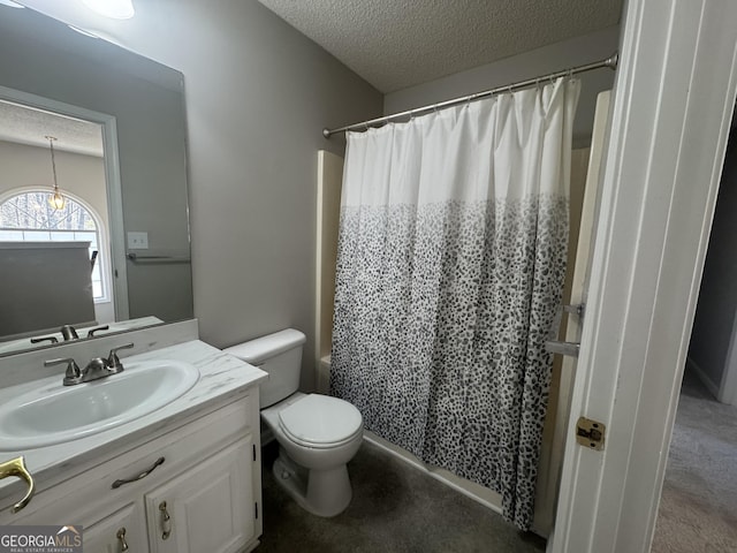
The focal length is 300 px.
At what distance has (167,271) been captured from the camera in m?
1.32

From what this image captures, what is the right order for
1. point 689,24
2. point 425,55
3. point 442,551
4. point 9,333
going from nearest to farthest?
point 689,24
point 9,333
point 442,551
point 425,55

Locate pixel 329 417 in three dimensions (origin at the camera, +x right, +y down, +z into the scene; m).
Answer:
(-0.19, 0.69, 1.46)

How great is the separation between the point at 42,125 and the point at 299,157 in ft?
3.49

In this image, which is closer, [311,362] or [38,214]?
[38,214]

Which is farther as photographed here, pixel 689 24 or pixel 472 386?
pixel 472 386

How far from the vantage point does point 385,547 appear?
4.21ft

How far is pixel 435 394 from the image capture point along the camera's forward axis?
1.61m

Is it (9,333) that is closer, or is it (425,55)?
(9,333)

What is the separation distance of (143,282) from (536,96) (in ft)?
6.09

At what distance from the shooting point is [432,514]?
1.44 m

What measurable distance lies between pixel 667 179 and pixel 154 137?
1.61m

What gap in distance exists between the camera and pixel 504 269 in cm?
136

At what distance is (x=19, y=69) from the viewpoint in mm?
962

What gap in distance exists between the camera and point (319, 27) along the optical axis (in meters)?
1.64

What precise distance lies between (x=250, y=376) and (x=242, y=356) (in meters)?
0.40

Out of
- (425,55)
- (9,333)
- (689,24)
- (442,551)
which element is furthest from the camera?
(425,55)

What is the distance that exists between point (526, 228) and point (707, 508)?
1709 millimetres

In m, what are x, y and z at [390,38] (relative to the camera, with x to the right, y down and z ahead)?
(0.13, -1.33, 1.67)

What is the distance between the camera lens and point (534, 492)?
1.32 meters

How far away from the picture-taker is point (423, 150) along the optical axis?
1.57 m

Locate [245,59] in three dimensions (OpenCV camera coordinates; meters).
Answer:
(-0.61, -1.09, 1.50)

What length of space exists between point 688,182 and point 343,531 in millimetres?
1678
